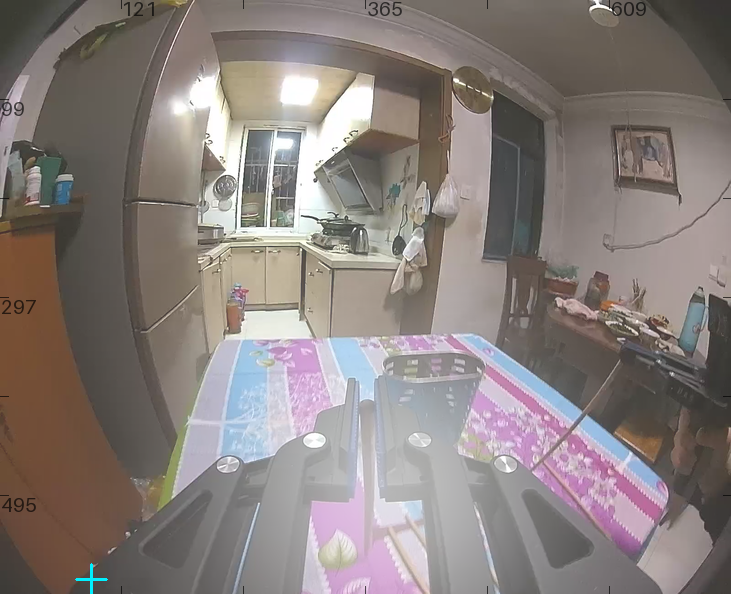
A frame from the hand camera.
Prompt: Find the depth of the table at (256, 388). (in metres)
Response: roughly 0.50 m

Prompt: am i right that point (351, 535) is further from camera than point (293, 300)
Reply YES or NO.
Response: NO

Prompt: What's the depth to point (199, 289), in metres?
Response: roughly 1.10 m

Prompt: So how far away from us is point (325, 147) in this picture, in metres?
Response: roughly 2.56 m

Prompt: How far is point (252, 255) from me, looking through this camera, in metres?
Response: roughly 2.85 m

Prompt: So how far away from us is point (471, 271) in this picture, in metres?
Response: roughly 1.75 m

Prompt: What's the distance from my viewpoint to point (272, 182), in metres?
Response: roughly 3.16 m

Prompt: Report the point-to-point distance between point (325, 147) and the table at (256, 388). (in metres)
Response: roughly 2.78 m

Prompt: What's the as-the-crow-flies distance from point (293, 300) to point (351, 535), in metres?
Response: roughly 3.05 m

